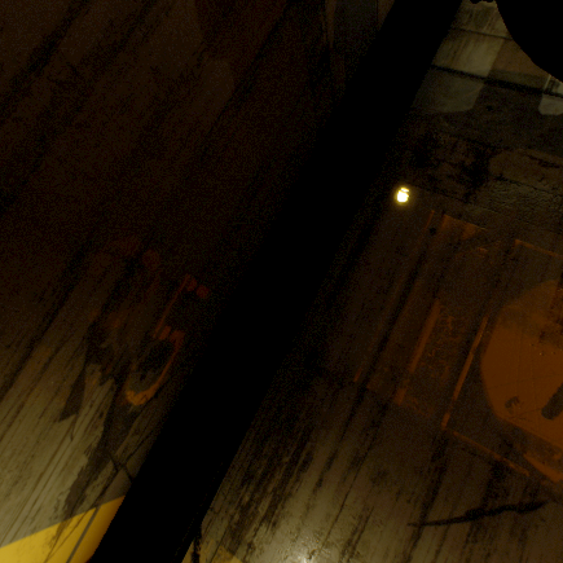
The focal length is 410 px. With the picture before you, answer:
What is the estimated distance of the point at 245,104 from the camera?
6.69 feet

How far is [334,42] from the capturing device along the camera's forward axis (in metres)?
2.71

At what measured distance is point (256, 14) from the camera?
70.3 inches

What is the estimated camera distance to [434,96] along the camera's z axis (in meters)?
3.45

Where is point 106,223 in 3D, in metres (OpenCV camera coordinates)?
(-0.68, -0.23, 1.54)

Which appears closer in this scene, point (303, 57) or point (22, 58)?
point (22, 58)

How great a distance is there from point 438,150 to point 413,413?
1.99 m

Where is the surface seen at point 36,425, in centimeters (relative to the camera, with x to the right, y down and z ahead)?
(-101, 58, 172)

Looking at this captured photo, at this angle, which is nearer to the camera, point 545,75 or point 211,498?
point 211,498

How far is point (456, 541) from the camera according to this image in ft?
8.96

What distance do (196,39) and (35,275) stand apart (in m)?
1.06

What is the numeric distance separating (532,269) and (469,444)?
1245mm

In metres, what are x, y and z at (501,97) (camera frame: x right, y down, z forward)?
(1.78, -1.51, 3.34)

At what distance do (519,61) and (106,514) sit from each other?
4564 millimetres

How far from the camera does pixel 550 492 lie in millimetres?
2709

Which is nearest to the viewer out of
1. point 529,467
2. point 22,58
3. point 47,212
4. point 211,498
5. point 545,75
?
point 22,58

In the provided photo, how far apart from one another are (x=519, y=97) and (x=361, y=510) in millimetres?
3266

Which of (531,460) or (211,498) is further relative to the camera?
(211,498)

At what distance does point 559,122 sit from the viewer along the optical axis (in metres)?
3.21

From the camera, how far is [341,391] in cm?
303

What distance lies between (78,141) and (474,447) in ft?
9.28

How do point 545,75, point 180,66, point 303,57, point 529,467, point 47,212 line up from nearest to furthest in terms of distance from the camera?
1. point 47,212
2. point 180,66
3. point 303,57
4. point 529,467
5. point 545,75

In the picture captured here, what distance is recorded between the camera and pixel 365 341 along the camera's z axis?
121 inches
